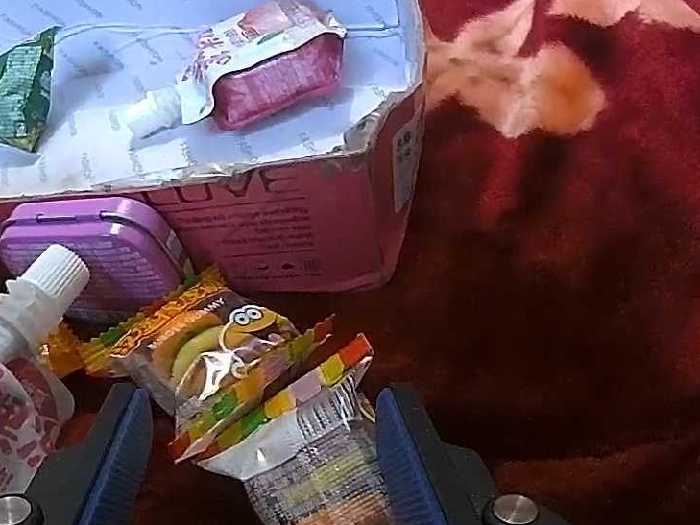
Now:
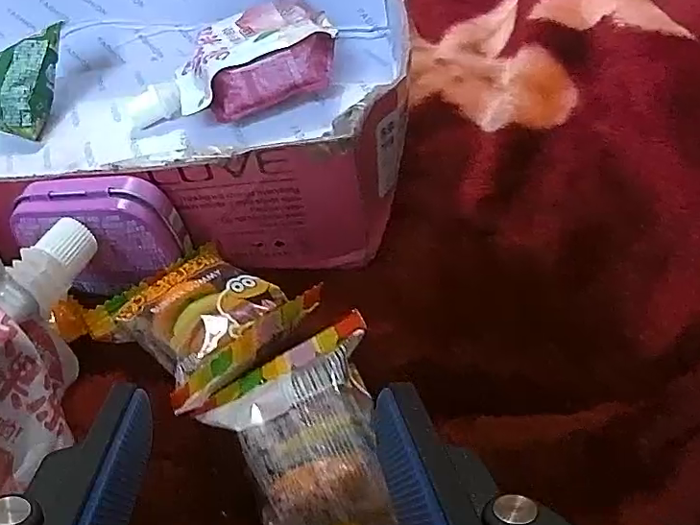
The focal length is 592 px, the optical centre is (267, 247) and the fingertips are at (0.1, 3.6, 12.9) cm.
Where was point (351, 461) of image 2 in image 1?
[369, 505]
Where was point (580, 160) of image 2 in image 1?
[609, 169]
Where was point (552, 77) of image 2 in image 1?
[576, 78]
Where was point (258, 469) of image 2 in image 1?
[268, 520]
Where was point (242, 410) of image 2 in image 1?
[246, 454]
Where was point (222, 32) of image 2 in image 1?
[223, 34]
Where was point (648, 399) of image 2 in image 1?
[687, 440]
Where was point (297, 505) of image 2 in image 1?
out of view
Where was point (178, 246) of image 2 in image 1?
[177, 271]
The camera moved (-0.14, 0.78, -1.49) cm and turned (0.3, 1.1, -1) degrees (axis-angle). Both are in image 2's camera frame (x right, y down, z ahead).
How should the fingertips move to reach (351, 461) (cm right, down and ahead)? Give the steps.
Same point in image 1: (369, 505)
Lens distortion: too large to triangulate
Depth by eye ≈ 12.6 cm
Right of the camera ≈ 1.9 cm
Down from the camera ≈ 4.8 cm
From the fingertips = (right, down, depth) − fingertips = (1.9, 4.8, 12.6) − (0.1, 3.6, 12.9) = (1.8, 1.2, -0.3) cm
If I closed now, would that point be between the fingertips? maybe
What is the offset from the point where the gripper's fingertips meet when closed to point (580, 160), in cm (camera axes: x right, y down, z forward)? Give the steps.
Same point in image 1: (609, 169)
Lens distortion: significant, but it mostly cancels in the depth
Without the rotation = (609, 169) rotated by (-0.3, -1.1, 1) degrees = (595, 179)
Shift in y = 179 − 160 = 19 px
Pixels from centre = 179 − 247 = -68 px
Depth = (focal length × move down − pixels from centre × move ahead) / shift = (592 × 0.78 − (-68) × (-1.49)) / 19 = (461.76 − 101.32) / 19 = 360.44 / 19 = 19.0 cm
Right of the camera ≈ 11.2 cm
Down from the camera ≈ -3.1 cm
From the fingertips = (right, down, depth) − fingertips = (11.2, -3.1, 19.0) − (0.1, 3.6, 12.9) = (11.1, -6.7, 6.1) cm
If I closed now, would that point be between the fingertips? no
